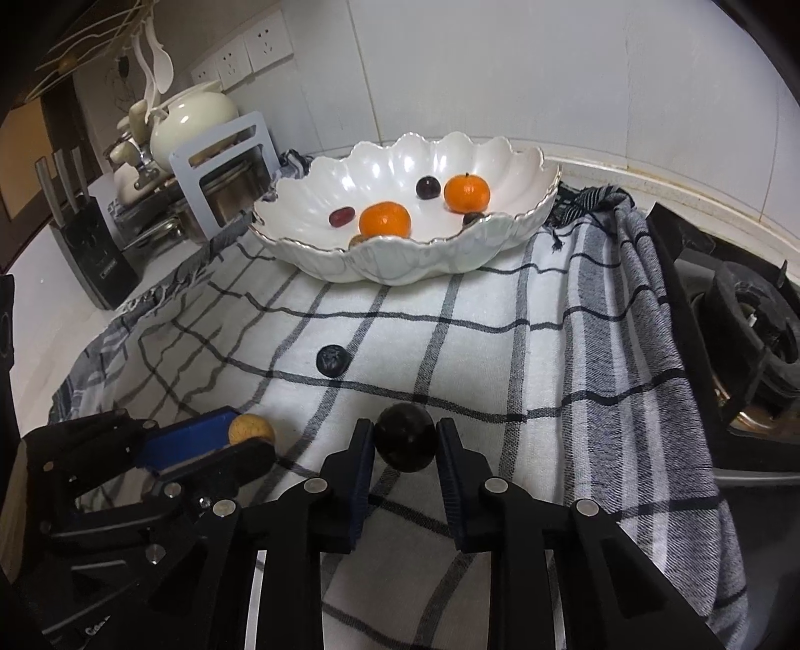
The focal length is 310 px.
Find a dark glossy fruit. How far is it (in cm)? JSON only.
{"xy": [406, 441], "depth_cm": 11.1}
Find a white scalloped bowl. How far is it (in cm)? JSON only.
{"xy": [293, 229], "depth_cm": 27.7}
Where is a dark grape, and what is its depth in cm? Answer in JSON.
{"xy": [340, 217], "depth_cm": 30.6}
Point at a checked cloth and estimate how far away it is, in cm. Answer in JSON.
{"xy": [551, 359], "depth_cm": 16.7}
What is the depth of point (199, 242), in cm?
42.1
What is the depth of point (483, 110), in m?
0.294
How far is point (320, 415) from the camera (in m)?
0.174
